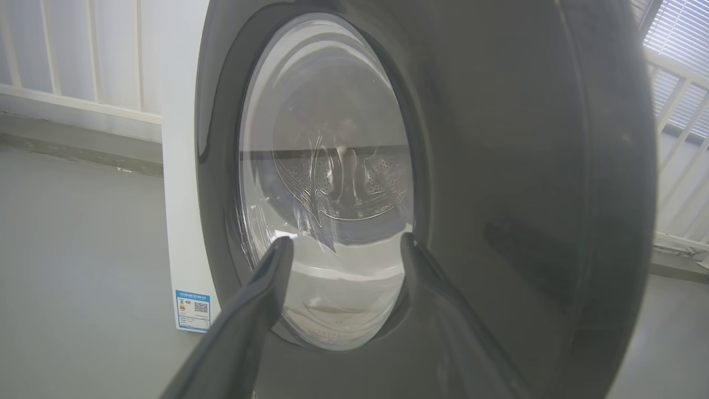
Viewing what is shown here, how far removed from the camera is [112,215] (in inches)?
34.79

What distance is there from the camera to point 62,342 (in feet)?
1.630

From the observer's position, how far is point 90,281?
63.8 centimetres

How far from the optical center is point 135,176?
3.733ft

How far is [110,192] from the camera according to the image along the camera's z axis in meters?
1.003

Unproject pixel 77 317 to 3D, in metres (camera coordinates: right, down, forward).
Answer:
(-0.581, 0.262, 0.549)

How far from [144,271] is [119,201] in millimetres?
430

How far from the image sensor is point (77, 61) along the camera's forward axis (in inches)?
40.82

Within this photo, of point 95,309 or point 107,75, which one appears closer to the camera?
point 95,309

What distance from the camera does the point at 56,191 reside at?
91.7 centimetres

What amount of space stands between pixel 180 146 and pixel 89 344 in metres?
0.458

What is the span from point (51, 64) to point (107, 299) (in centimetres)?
110.1

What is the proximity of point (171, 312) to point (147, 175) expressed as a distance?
32.13 inches

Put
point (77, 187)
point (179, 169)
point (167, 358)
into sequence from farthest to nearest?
point (77, 187)
point (167, 358)
point (179, 169)

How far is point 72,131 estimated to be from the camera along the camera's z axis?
119.8 centimetres

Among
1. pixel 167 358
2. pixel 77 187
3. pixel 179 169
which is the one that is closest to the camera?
pixel 179 169

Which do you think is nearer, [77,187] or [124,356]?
[124,356]

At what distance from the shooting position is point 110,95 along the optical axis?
43.54 inches

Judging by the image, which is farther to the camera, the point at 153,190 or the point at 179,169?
the point at 153,190

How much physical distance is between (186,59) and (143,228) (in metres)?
0.740

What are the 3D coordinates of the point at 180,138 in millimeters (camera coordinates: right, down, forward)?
(-255, -80, 401)

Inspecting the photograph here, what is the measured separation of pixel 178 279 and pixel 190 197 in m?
0.182

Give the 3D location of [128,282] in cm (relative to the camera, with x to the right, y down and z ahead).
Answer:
(-55.6, 22.2, 66.4)
